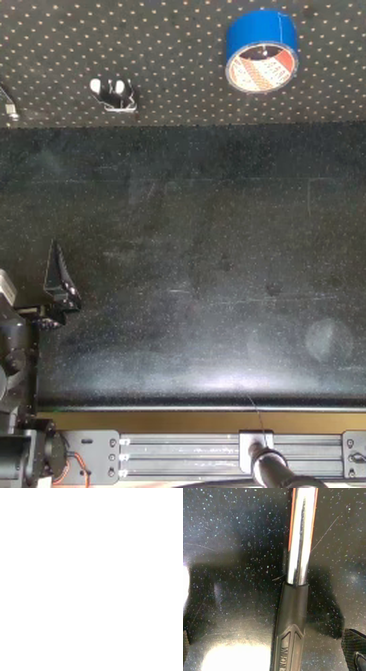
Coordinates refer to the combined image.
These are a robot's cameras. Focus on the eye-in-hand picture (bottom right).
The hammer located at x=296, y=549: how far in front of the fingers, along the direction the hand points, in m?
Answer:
approximately 0.008 metres
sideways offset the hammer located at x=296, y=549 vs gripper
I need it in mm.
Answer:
15 millimetres right
